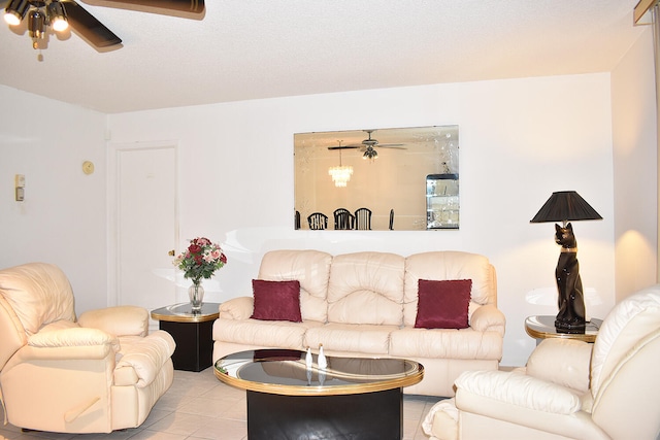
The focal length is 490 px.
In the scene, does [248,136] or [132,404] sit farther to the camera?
[248,136]

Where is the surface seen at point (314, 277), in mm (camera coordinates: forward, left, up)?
(4430, 145, -524)

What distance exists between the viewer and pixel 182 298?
555 cm

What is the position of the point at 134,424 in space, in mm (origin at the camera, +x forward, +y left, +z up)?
(2955, 1183, -1236)

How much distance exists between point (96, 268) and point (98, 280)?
0.15 metres

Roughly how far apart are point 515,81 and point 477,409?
3.34 meters

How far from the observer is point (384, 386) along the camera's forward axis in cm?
258

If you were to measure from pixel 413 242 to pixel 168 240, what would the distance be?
9.13ft

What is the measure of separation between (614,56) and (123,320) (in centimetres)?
429

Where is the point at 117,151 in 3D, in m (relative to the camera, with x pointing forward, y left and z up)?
(5.79, 2.52, 0.81)

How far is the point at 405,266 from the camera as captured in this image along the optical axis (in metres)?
4.23

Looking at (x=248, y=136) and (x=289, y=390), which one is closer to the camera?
(x=289, y=390)

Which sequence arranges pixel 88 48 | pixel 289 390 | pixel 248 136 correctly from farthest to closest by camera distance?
pixel 248 136 > pixel 88 48 > pixel 289 390

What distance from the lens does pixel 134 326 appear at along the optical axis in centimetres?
360

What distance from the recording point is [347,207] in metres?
4.92

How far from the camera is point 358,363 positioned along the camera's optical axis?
303cm

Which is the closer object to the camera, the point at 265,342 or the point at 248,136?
the point at 265,342

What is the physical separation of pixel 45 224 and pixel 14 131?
944 mm

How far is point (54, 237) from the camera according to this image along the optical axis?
505 centimetres

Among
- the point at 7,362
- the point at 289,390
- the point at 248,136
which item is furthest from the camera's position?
the point at 248,136

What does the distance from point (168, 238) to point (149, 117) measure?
1413 millimetres

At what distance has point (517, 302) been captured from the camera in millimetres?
4453

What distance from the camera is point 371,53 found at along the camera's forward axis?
3.76 metres
